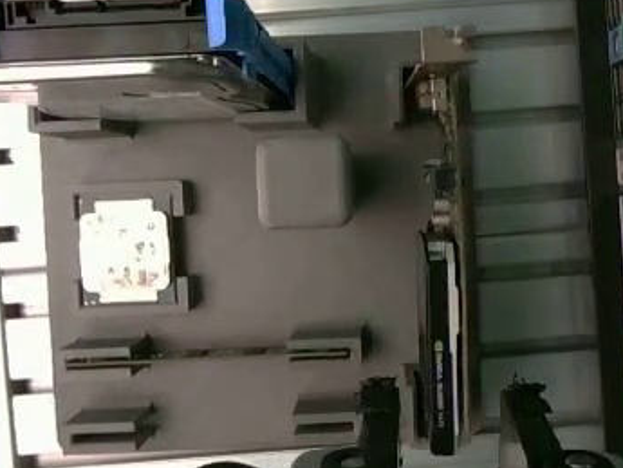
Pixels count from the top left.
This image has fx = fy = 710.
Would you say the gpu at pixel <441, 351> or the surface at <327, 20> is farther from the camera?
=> surface at <327, 20>
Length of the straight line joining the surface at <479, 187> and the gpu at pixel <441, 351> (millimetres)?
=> 109
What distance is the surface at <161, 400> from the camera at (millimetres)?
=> 381
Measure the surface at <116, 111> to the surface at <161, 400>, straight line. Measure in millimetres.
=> 152
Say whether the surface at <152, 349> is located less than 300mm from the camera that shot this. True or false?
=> False.
